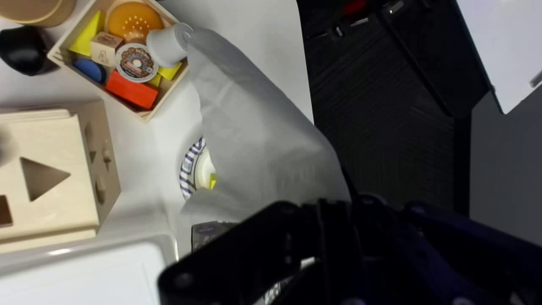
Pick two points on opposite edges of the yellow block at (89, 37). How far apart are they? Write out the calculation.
Physical span: about 5.5 cm
Endpoints: (79, 53), (104, 18)
Span in pixels = sqrt((104 - 79)^2 + (53 - 18)^2) = 43 px
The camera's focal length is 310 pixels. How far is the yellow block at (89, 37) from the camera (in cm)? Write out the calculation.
Depth = focal length * physical span / span in pixels = 310 * 5.5 / 43 = 39.7 cm
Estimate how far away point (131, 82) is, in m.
0.398
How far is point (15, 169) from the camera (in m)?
0.311
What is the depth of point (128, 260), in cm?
36.8
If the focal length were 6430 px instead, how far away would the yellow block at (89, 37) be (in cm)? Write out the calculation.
Depth = focal length * physical span / span in pixels = 6430 * 5.5 / 43 = 822.4 cm
